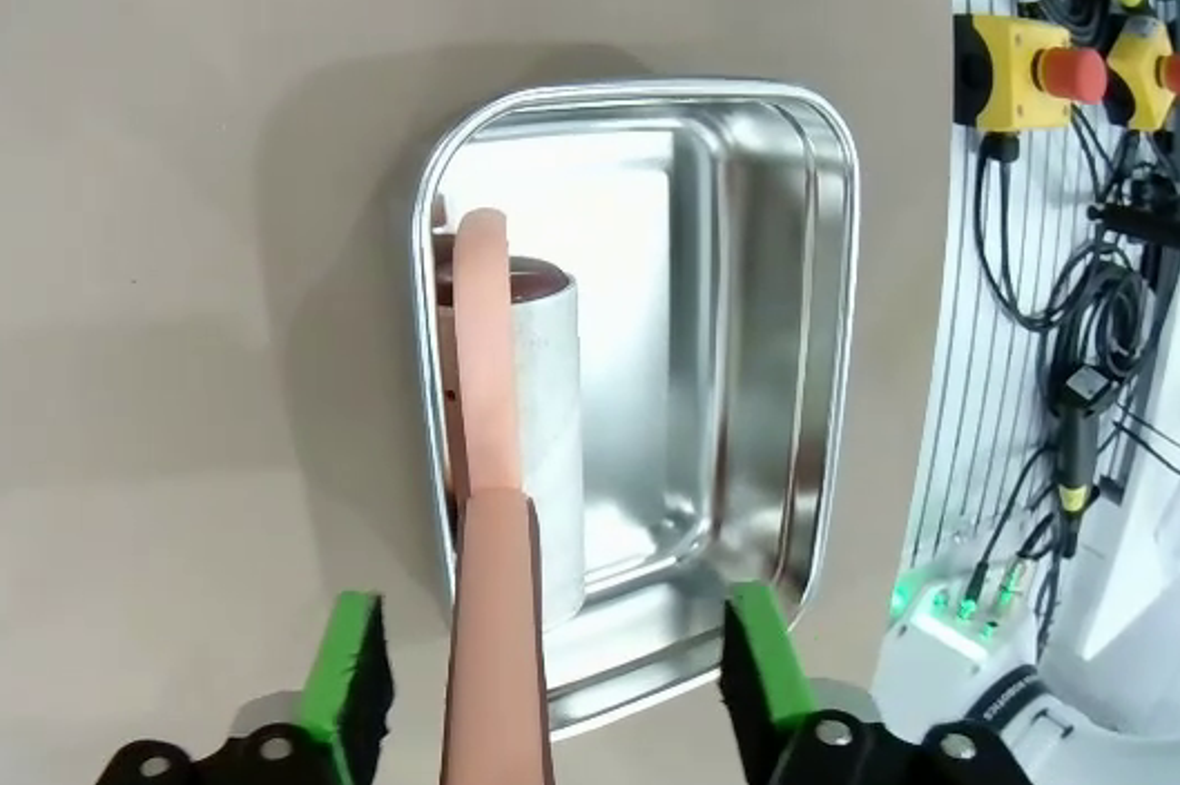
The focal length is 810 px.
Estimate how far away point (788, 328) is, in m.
0.245
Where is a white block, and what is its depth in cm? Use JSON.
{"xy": [547, 393], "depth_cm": 20.1}
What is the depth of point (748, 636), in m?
0.124
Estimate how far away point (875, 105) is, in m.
0.274
